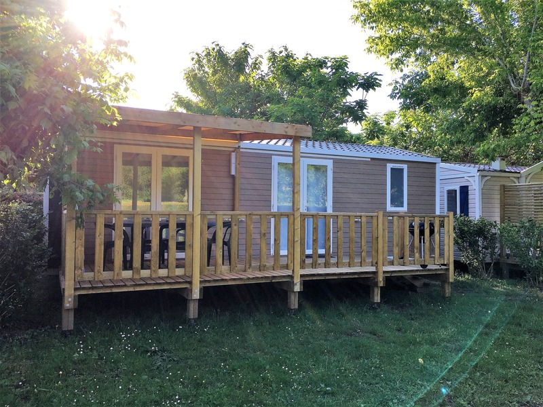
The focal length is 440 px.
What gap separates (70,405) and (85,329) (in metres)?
1.55

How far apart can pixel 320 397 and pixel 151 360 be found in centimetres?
168

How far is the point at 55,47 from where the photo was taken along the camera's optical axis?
366cm

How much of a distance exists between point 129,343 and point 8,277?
68.9 inches

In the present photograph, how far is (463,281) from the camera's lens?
8.70 metres

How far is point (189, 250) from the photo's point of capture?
5.27 m

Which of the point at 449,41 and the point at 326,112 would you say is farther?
the point at 326,112

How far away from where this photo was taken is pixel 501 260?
988 cm

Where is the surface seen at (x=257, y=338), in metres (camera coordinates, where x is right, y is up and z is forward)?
(-0.16, -1.55, 5.01)

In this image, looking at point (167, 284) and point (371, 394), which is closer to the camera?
point (371, 394)

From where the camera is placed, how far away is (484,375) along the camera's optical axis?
4.34m

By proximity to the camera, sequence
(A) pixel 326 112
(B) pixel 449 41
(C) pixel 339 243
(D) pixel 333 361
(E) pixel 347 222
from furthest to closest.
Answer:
(A) pixel 326 112, (B) pixel 449 41, (E) pixel 347 222, (C) pixel 339 243, (D) pixel 333 361

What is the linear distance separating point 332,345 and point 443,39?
957 centimetres

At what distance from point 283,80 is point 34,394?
1703 centimetres

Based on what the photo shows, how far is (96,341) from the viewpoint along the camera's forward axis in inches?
179

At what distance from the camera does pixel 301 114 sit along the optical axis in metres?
15.4

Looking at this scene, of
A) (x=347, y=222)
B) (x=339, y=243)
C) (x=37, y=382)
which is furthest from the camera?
(x=347, y=222)

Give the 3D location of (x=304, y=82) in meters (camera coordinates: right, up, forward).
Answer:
(1.39, 5.11, 18.38)

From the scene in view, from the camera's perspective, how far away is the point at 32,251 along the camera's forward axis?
5.14 m

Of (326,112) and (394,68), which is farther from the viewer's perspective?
(326,112)

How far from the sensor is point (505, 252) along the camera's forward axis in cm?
988

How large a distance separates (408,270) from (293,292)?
213 centimetres

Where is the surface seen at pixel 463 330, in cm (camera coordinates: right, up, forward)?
(248, -164, 561)
